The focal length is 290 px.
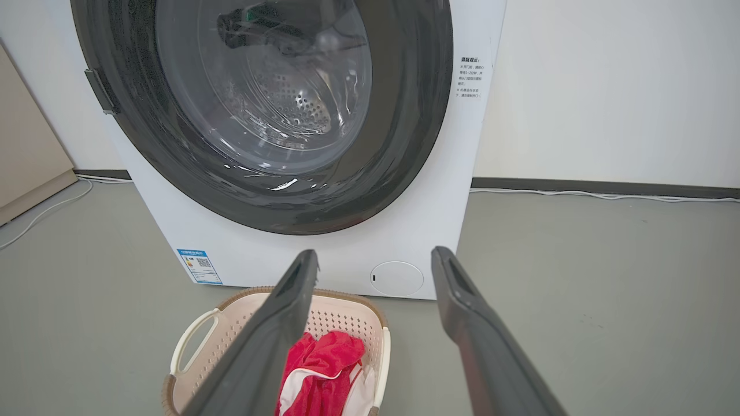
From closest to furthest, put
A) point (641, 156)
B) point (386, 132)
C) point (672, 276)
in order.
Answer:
point (386, 132), point (672, 276), point (641, 156)

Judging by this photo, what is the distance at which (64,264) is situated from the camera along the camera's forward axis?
75.9 cm

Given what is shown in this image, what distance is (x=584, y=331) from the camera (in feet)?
1.799

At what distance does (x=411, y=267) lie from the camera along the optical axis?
1.799 ft

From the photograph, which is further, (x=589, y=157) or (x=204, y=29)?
(x=589, y=157)

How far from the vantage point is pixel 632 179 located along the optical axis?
873 millimetres

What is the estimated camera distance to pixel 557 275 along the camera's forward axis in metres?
0.665

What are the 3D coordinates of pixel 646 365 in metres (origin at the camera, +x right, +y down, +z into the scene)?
(0.501, 0.284, 0.483)

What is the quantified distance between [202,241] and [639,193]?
4.191ft

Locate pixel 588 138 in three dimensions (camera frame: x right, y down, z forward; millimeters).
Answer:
(648, -206, 820)

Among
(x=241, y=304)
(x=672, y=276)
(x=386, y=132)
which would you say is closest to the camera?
(x=386, y=132)

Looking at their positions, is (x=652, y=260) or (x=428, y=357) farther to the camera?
(x=652, y=260)

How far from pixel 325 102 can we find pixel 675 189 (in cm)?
116.2

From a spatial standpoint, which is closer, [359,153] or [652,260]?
[359,153]

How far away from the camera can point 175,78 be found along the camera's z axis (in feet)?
1.306

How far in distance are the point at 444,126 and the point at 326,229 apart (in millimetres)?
242

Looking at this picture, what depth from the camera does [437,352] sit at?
52.4 cm

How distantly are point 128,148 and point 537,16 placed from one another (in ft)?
2.995

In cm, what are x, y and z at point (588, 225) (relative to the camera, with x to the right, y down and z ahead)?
(62.9, 5.0, 79.7)

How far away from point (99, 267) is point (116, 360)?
35.1cm

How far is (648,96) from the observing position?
0.729 m

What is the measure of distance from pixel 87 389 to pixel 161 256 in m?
0.353

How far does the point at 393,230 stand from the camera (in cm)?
49.8
